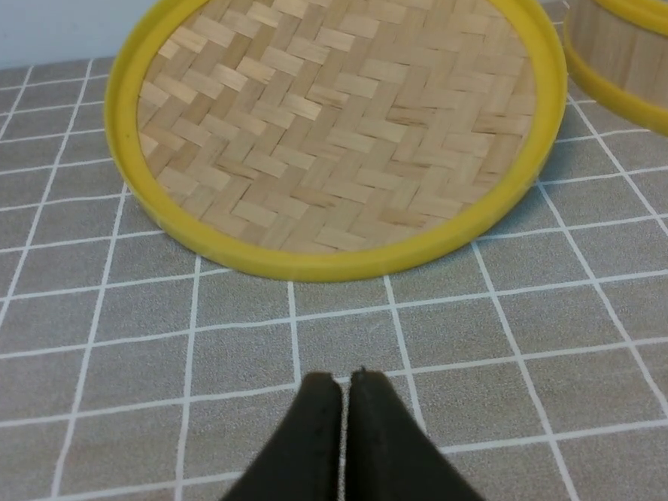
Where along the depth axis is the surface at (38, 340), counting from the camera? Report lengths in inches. ~12.4 in.
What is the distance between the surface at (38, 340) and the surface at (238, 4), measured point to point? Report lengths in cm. ~24.9 cm.
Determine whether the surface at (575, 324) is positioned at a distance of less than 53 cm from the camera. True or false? True.
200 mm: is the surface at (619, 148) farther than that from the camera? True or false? True.
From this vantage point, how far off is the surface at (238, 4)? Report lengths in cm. ~44.0 cm.
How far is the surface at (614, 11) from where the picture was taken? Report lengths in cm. ~39.9 cm.
